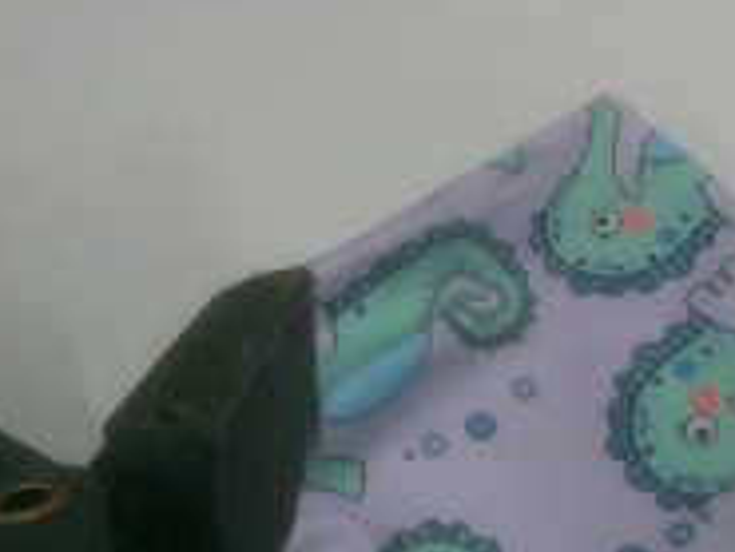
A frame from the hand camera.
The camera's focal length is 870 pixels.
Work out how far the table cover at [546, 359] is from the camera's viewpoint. Somewhere near 23.9 centimetres.
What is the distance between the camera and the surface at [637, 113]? It's 28.9 centimetres away.
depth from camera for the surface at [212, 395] The depth is 7.6 centimetres.
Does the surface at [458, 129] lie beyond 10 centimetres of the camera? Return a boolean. true
